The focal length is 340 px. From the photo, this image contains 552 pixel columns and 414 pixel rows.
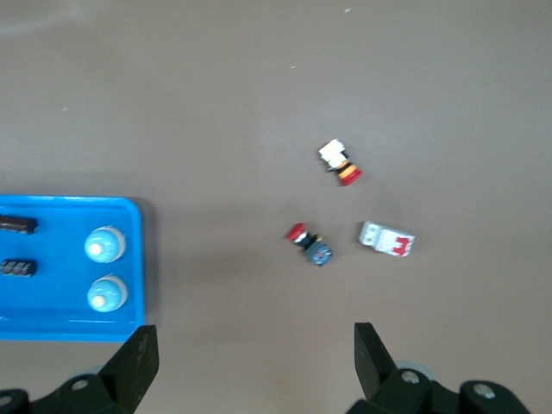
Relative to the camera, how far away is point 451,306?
1.993 ft

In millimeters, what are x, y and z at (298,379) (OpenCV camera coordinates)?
(40, 325, 633)

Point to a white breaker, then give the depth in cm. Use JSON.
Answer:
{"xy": [387, 239], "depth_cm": 53.1}

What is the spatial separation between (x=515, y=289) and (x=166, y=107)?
703mm

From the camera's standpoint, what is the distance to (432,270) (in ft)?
1.969

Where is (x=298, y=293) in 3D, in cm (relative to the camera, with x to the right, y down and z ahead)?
(3.8, 15.6, 61.2)

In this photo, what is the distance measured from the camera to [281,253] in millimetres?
603

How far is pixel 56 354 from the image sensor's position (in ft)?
2.094

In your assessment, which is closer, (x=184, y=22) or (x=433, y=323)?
(x=184, y=22)

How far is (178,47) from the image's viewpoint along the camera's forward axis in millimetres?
563

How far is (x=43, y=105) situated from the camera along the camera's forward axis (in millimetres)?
581

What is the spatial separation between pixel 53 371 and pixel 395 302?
670 mm

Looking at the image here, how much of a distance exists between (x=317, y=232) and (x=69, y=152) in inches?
18.31

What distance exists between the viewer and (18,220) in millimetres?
580

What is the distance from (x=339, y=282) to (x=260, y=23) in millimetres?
469

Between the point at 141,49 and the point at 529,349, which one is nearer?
the point at 141,49

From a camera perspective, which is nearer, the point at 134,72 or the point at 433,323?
the point at 134,72

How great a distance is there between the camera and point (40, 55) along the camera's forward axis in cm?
57.1
